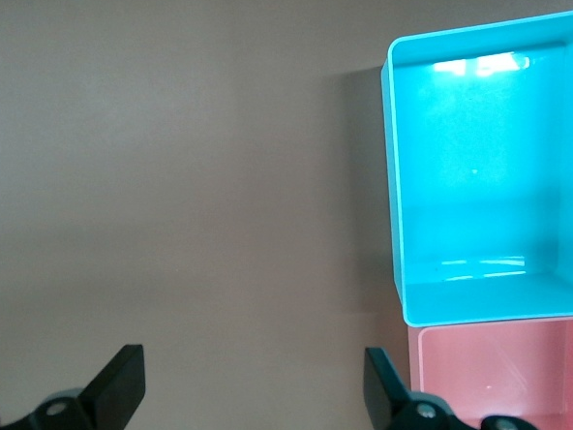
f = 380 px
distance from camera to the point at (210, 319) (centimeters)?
56.0 centimeters.
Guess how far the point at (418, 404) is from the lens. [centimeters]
10.9 centimeters.
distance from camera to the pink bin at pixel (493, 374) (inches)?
21.6 inches.
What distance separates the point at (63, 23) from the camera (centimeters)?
48.3 centimeters.
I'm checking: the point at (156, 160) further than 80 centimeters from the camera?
No.
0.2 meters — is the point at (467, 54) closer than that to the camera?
No.
